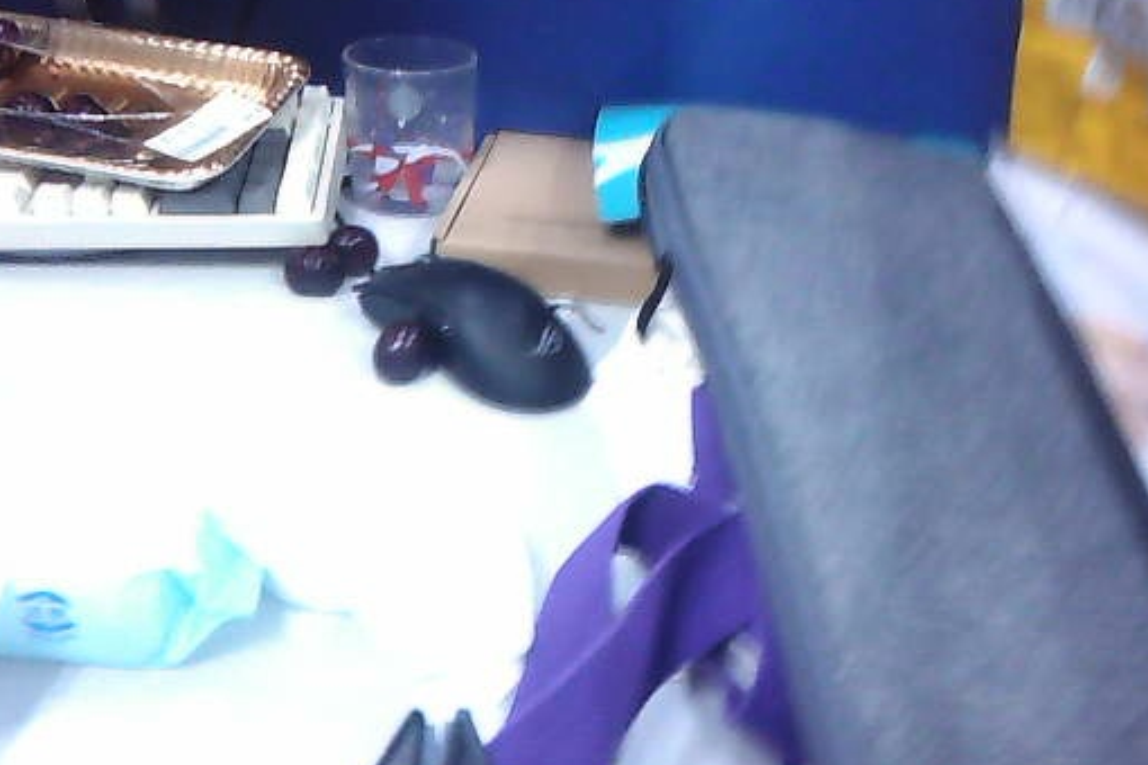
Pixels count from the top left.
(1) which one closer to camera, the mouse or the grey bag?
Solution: I'd say the grey bag.
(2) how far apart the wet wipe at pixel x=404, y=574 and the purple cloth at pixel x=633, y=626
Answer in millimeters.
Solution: The distance is about 105 millimeters.
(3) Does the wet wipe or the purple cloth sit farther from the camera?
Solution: The wet wipe is deeper.
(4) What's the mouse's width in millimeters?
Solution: 54 millimeters wide.
